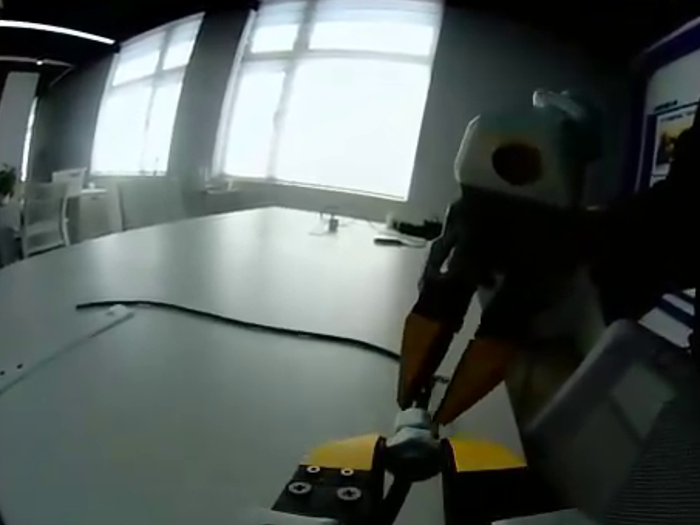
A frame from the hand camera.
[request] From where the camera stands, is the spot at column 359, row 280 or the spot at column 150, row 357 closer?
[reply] the spot at column 150, row 357
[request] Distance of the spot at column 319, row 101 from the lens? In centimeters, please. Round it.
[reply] 245 centimetres
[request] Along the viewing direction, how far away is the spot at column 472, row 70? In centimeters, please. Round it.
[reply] 199 centimetres
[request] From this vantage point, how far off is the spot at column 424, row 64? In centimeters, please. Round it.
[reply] 213 centimetres
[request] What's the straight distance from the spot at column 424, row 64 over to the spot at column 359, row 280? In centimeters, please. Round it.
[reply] 214 centimetres
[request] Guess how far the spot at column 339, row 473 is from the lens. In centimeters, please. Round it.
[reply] 8 centimetres
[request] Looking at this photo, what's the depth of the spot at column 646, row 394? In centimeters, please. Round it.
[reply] 18 centimetres
